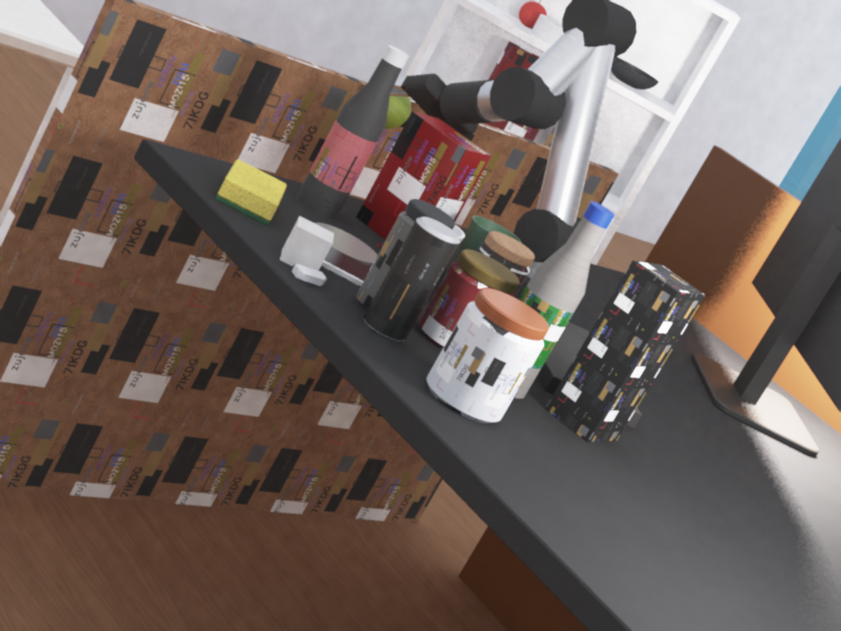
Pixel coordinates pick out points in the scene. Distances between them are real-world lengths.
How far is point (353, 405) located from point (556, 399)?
98.0cm

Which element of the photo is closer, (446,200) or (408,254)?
(408,254)

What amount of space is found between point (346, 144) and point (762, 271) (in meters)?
0.79

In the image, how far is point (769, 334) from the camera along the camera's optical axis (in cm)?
229.7

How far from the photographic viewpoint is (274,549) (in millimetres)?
2672

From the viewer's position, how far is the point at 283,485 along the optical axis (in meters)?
2.77

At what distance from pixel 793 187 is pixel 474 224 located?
2631mm

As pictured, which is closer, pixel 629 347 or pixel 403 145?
pixel 629 347

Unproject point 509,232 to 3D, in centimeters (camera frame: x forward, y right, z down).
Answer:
(212.7, 11.7, -10.8)

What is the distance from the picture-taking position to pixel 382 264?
1811mm

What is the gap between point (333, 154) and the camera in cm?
206.8

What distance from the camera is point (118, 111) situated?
2.17 meters

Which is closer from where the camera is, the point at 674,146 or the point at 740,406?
the point at 740,406

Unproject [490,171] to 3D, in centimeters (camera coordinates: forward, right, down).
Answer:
(264.8, 11.5, -23.6)

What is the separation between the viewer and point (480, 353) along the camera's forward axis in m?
1.65

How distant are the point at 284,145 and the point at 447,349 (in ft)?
2.55

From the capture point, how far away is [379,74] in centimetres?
205.1
